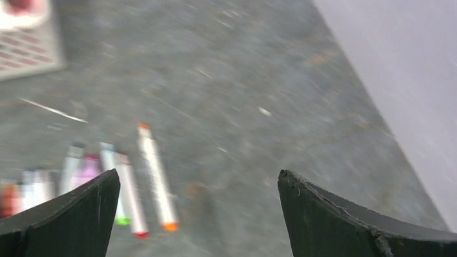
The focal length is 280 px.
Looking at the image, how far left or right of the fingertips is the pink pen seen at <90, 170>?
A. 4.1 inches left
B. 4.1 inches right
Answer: A
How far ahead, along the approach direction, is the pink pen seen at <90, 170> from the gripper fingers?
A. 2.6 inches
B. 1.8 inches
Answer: A
